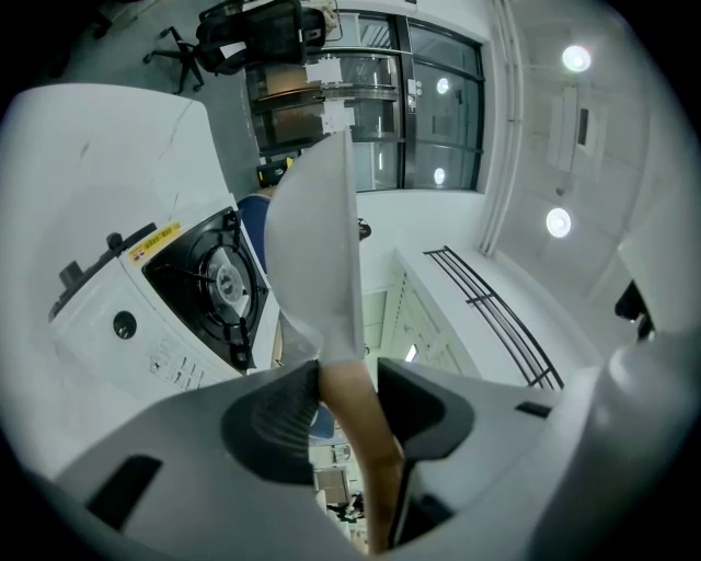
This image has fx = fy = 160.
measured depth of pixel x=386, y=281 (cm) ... 386
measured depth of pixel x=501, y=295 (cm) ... 236
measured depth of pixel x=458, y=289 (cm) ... 255
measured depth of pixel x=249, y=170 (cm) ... 191
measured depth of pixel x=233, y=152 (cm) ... 151
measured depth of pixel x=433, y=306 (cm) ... 227
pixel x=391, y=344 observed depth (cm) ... 554
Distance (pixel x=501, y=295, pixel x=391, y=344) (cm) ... 397
